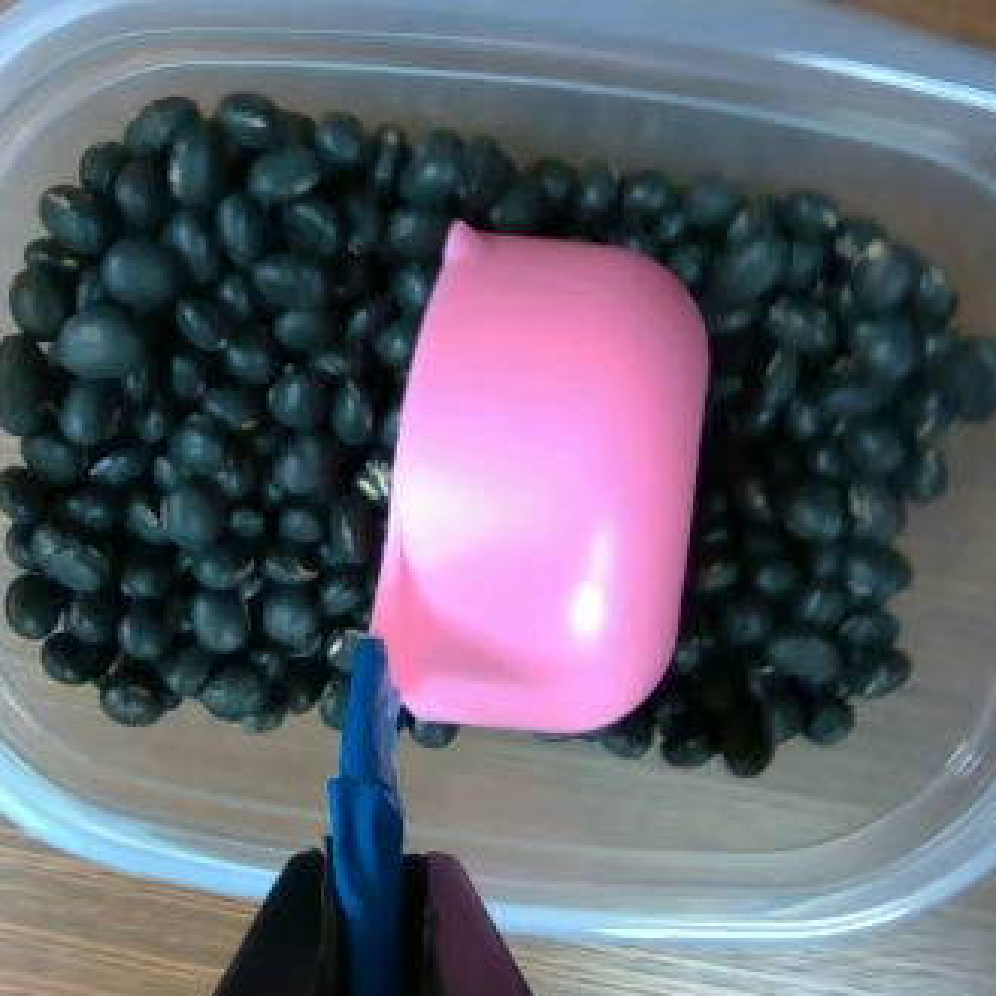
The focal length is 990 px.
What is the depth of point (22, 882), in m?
0.22
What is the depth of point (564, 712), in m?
0.14
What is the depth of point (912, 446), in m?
0.15
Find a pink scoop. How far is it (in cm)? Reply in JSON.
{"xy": [558, 379], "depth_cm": 12.7}
